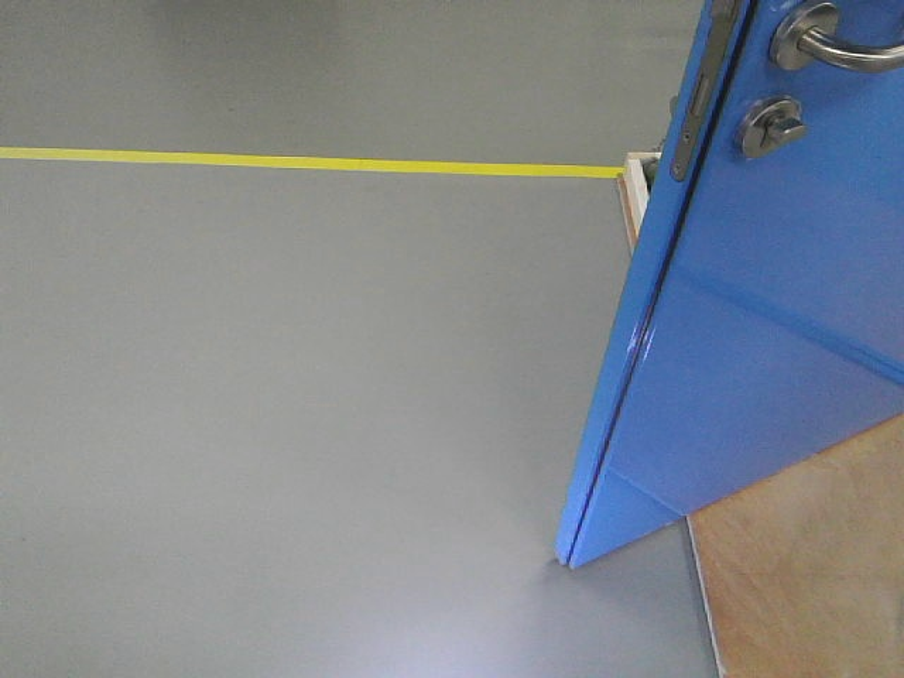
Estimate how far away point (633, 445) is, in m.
0.967
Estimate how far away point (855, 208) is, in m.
0.763
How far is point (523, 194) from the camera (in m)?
2.026
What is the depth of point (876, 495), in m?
1.356
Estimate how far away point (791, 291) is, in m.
0.845
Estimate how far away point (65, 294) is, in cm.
177.5
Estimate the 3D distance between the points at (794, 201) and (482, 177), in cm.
143.2
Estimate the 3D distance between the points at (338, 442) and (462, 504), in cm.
30.0
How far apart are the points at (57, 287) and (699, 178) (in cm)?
173.0
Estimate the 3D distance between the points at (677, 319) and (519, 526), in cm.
72.1
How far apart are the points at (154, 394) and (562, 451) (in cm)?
93.3
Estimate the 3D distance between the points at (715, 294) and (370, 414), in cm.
92.1
